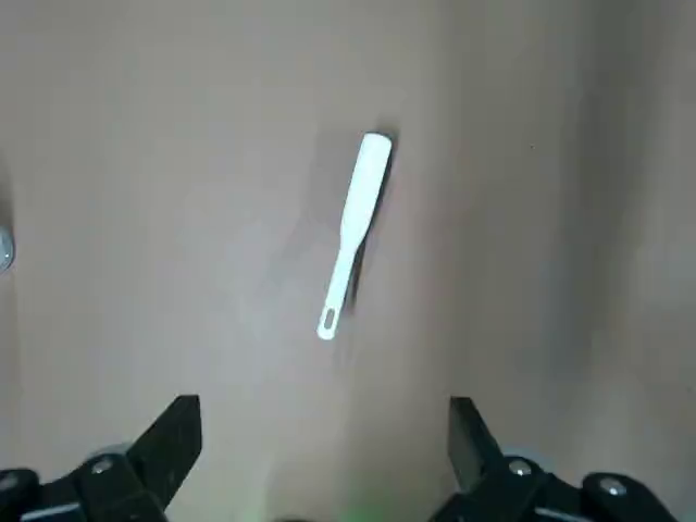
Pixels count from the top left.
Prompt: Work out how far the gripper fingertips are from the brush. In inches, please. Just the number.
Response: 17.0

